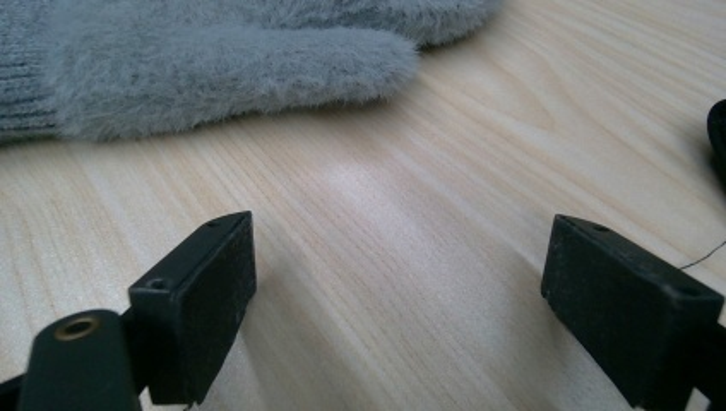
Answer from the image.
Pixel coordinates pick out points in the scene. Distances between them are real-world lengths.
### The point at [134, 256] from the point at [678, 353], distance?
about 4.9 inches

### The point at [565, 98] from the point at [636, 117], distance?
about 1.0 inches

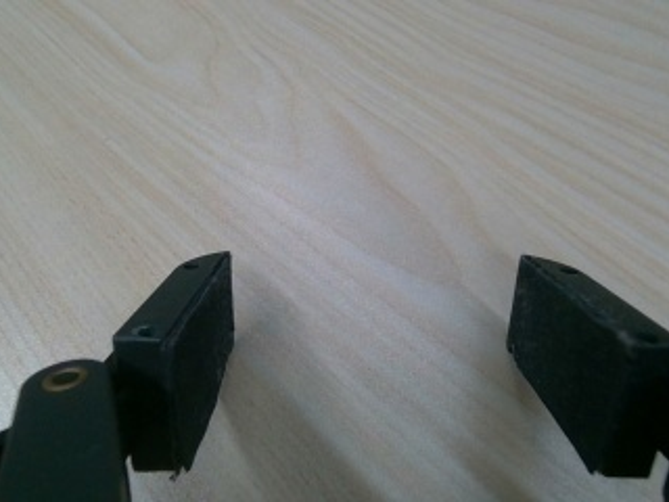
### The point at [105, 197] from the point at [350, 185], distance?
about 2.7 inches

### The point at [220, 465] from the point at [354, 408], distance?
about 1.2 inches

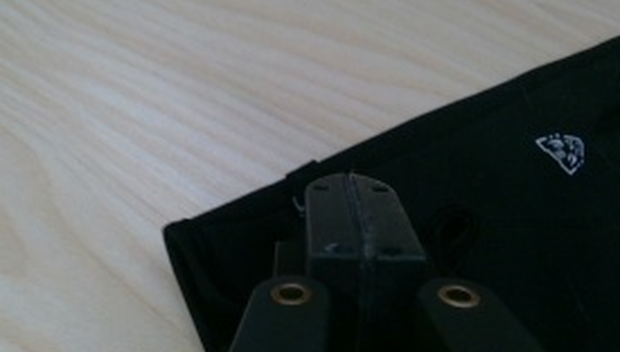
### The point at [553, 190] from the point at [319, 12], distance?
about 4.2 inches

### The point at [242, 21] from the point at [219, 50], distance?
about 0.7 inches

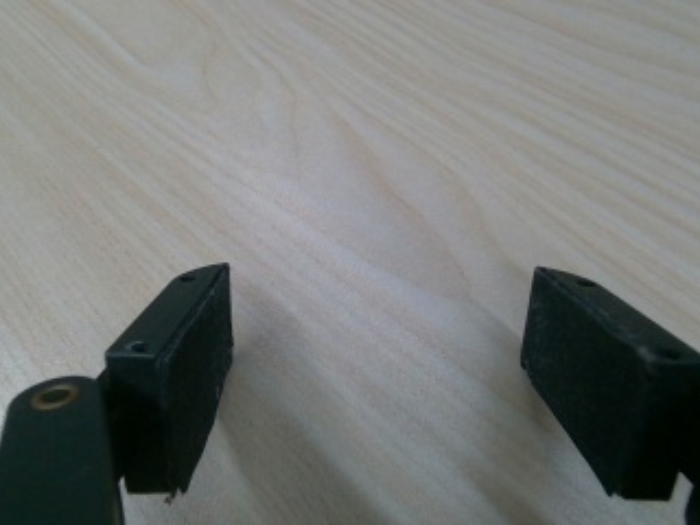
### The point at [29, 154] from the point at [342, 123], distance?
about 3.6 inches

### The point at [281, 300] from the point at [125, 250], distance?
about 1.7 inches

